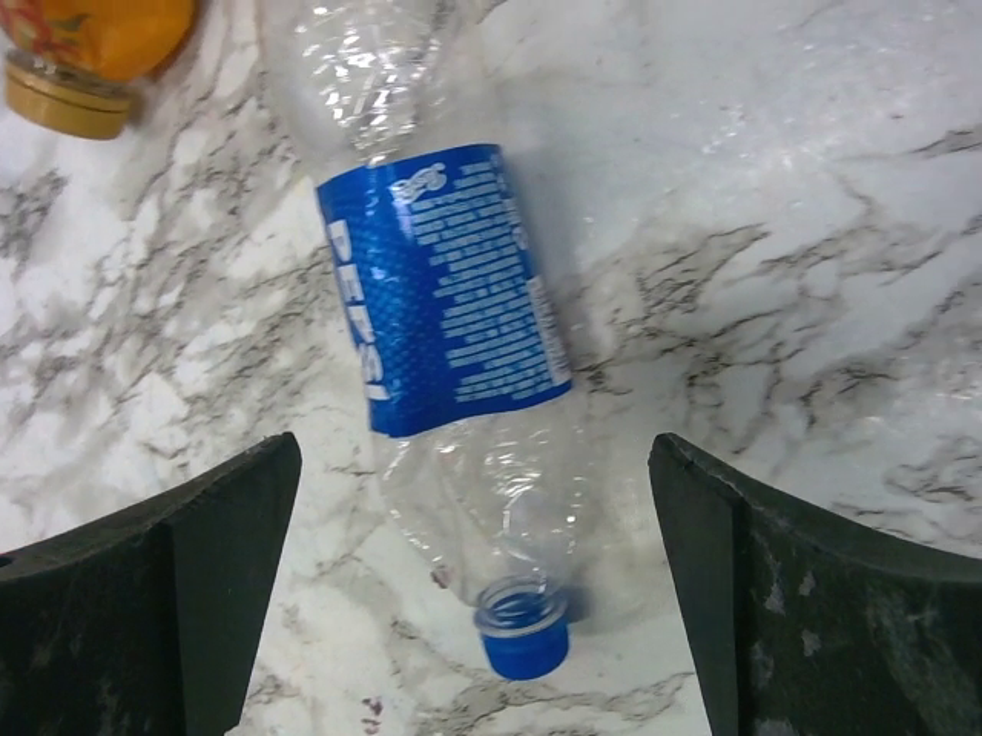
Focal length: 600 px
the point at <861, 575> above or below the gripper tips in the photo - below
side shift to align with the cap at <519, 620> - 1.4 cm to the right
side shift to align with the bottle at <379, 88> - 3.5 cm to the left
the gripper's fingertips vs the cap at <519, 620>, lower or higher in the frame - higher
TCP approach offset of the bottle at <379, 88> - 13.3 cm
